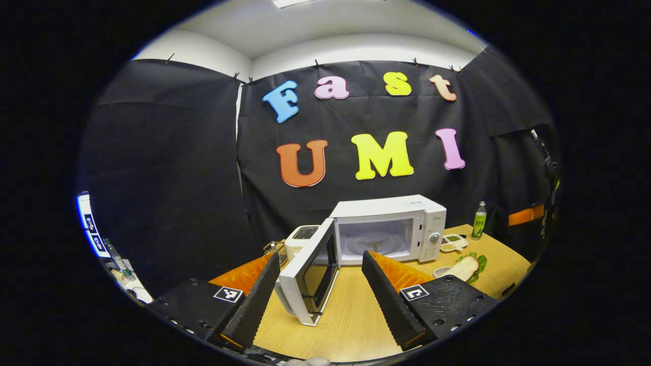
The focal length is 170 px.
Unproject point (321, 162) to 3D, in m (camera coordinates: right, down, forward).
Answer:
(-0.012, -0.139, 0.910)

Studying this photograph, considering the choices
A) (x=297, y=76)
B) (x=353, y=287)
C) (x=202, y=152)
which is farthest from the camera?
(x=297, y=76)

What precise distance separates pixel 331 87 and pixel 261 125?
54.0 centimetres

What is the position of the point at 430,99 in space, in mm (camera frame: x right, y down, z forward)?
(696, -630, 757)

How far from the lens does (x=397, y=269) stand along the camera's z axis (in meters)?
0.099

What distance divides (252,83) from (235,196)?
0.966 meters

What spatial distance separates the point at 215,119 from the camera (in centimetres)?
72.7

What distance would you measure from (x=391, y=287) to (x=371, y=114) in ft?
3.271

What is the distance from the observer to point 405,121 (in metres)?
0.830

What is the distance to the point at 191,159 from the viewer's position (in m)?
0.616

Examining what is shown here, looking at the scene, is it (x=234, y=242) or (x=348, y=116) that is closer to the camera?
(x=234, y=242)

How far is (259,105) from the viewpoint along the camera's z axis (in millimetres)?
925

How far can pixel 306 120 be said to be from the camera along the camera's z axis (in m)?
0.920

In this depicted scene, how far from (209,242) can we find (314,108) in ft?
3.528

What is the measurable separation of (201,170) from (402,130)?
1148 mm

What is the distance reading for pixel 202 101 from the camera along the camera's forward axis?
628 mm

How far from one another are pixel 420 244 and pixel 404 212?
0.160 metres

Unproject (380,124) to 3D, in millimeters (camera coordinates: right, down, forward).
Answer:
(337, -402, 862)

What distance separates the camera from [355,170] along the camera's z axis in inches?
35.09

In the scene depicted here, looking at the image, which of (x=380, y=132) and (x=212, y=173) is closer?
(x=212, y=173)

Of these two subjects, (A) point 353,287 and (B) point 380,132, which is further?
(B) point 380,132

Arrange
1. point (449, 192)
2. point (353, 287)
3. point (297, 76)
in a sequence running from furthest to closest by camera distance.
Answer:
point (297, 76) → point (449, 192) → point (353, 287)

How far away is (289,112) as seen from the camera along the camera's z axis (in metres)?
0.920
